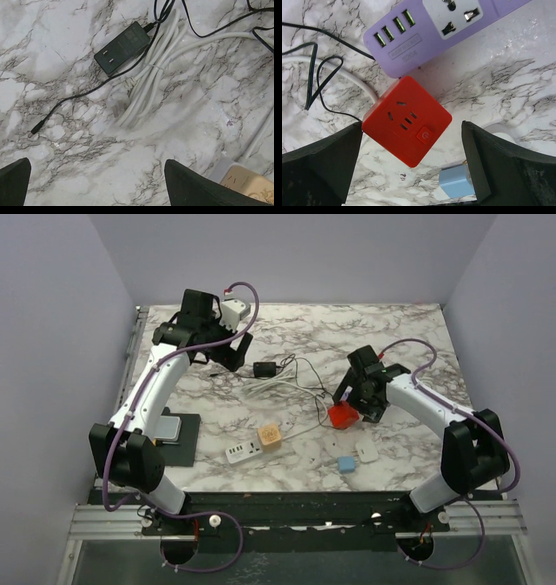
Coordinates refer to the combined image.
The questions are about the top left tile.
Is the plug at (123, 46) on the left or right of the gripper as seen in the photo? right
